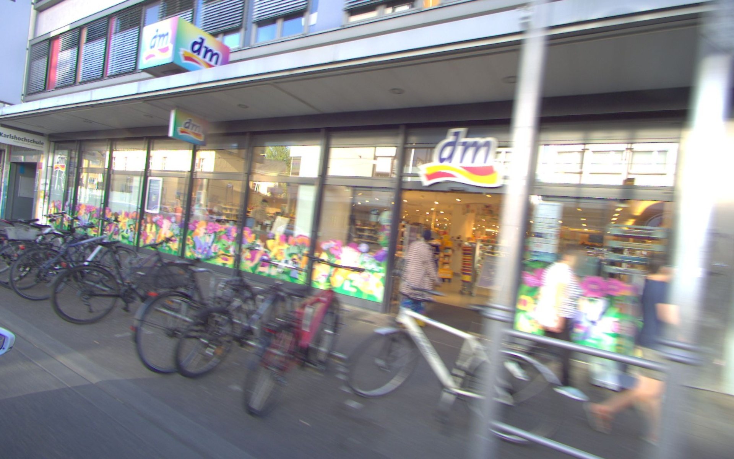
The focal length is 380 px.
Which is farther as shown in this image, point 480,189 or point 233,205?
point 233,205

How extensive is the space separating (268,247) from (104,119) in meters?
6.18

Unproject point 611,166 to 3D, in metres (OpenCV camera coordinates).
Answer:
(4.17, -1.22, 6.48)

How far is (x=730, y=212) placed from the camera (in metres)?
4.27

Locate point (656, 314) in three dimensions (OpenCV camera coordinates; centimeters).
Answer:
(234, 59, 307)

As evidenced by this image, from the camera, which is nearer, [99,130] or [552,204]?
[552,204]

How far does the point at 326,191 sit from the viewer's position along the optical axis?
753 centimetres

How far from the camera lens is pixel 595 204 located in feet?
16.6

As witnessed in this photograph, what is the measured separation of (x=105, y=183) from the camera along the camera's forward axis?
47.0 feet

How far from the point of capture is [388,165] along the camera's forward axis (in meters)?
8.85

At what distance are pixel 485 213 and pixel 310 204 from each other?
256 inches

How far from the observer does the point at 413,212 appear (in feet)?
80.2

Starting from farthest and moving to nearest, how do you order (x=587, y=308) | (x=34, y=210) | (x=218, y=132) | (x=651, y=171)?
(x=34, y=210) > (x=218, y=132) > (x=651, y=171) > (x=587, y=308)

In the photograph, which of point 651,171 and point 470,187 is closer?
point 470,187

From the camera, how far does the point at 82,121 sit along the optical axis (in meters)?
10.6

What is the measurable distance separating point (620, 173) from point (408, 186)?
157 inches

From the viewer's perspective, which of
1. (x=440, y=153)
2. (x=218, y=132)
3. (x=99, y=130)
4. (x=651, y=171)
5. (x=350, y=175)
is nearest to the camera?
(x=440, y=153)

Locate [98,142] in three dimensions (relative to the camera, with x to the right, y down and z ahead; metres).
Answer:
(-8.66, -3.00, 12.11)

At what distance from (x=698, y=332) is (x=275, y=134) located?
7701 millimetres

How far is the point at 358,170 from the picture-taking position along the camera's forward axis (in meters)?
10.2

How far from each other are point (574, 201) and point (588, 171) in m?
2.32

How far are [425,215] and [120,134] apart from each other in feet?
60.6

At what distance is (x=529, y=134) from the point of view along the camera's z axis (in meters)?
2.19
